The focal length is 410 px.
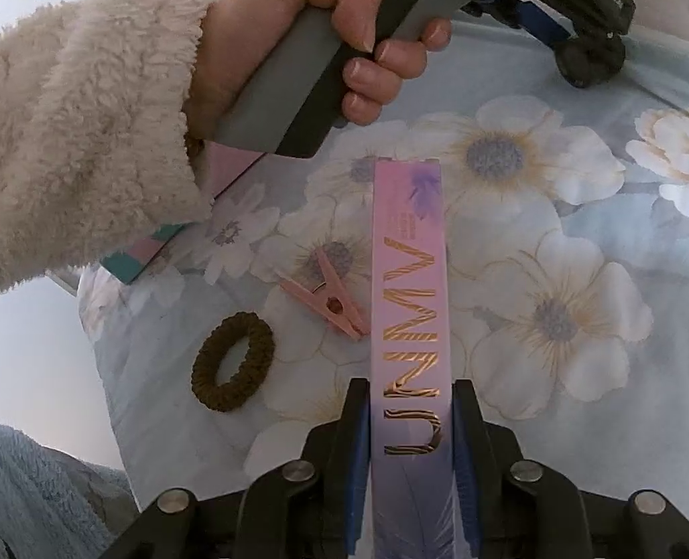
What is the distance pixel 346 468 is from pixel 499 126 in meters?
0.205

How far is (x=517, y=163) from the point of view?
0.193 metres

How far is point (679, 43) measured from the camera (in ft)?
0.477

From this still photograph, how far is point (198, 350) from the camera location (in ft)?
0.688

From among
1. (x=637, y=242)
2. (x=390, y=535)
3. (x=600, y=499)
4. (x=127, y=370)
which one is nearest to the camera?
(x=600, y=499)

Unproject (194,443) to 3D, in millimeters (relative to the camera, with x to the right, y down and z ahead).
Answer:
(-74, 77, 178)

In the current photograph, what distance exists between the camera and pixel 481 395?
138 millimetres

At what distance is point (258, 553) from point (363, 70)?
15.3 cm

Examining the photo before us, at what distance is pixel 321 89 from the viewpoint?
147 millimetres

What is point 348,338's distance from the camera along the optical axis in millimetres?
174

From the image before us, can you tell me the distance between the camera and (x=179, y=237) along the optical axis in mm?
280

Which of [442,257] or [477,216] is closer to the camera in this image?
[442,257]

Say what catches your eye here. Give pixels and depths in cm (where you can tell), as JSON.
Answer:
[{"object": "pink clothespin", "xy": [330, 300], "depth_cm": 18.3}, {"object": "brown hair tie", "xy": [234, 361]}, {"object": "sleeve", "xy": [112, 166]}, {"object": "long pink-and-lilac UNNY box", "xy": [412, 300], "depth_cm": 11.9}]

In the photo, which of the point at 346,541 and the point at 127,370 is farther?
the point at 127,370

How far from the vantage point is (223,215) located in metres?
0.270

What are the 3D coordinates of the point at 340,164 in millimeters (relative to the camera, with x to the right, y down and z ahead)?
(-3, -71, 250)

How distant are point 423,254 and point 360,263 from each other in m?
0.076

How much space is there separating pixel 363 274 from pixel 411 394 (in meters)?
0.089
